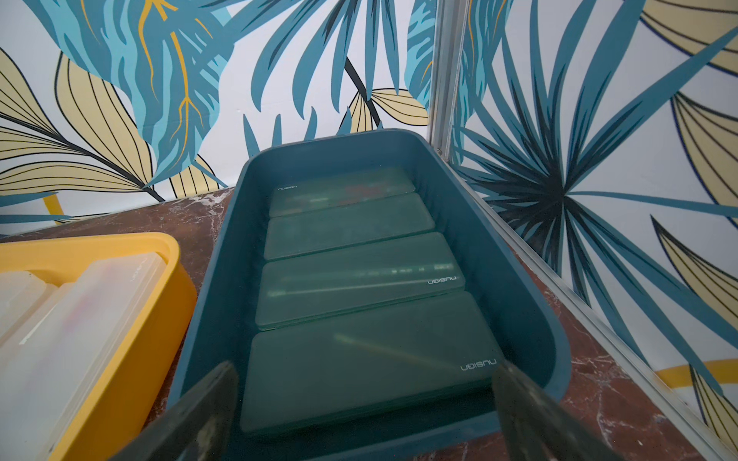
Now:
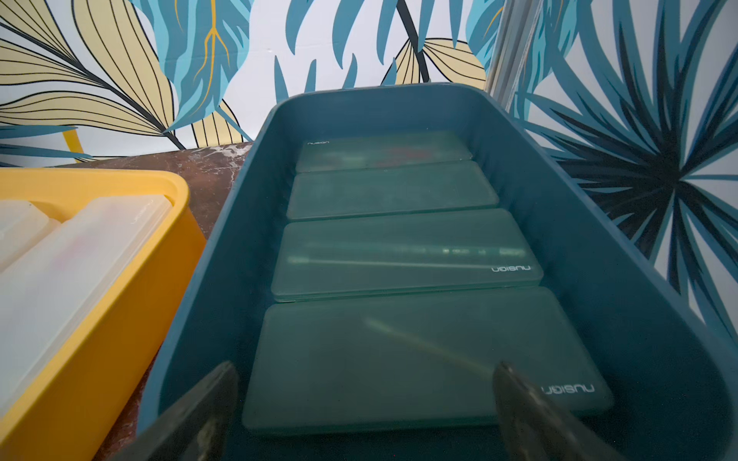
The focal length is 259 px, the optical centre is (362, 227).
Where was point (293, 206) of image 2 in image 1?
[269, 247]
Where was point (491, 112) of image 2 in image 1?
[425, 153]
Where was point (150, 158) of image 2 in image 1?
[132, 213]
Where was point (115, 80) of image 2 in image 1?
[95, 147]
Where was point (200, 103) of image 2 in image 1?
[177, 159]
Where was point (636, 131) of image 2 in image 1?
[533, 159]
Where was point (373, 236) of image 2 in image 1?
[337, 266]
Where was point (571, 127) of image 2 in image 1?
[493, 155]
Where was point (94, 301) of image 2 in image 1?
[107, 351]
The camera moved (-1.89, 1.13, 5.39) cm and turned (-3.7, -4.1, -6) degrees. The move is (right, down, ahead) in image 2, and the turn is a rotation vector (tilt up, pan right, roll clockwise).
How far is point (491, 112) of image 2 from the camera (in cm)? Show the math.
Match in image 1: (425, 153)
Lens distortion: small, but non-square pixels can throw off triangulation
Depth by eye ≈ 27.5 cm
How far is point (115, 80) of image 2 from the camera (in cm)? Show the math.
Match in image 1: (95, 147)
Lens distortion: small, but non-square pixels can throw off triangulation
Depth by eye ≈ 36.4 cm
